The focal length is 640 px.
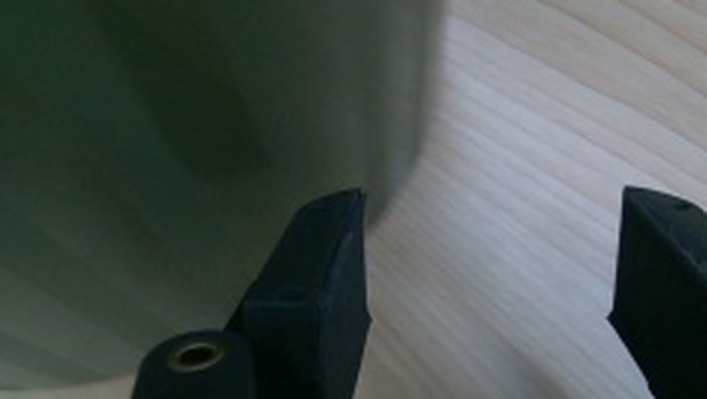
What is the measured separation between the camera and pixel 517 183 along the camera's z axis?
14.4 centimetres

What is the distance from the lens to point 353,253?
8.7 centimetres

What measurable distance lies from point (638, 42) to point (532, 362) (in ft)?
0.31

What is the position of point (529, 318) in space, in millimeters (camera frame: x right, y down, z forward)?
(36, 24, 127)

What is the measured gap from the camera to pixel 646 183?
0.458 ft

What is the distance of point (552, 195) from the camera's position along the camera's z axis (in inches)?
5.57

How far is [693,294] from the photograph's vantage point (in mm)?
67

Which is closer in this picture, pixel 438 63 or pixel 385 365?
pixel 385 365

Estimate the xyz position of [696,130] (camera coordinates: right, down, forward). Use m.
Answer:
(0.084, -0.017, 0.145)

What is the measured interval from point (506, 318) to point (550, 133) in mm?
49

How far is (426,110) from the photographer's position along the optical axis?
0.16 metres

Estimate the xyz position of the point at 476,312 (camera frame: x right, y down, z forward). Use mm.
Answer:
(26, 23, 129)

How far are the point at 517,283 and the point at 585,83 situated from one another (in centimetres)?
5.9

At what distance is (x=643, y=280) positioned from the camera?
8.1 cm

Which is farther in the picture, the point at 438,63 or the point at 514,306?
the point at 438,63

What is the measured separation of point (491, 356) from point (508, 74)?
7.4 centimetres

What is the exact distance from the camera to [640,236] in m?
0.08

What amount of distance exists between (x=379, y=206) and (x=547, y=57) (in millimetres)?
62

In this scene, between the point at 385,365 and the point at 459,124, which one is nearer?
the point at 385,365

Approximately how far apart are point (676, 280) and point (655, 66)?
0.10m

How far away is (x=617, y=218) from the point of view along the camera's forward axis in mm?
136
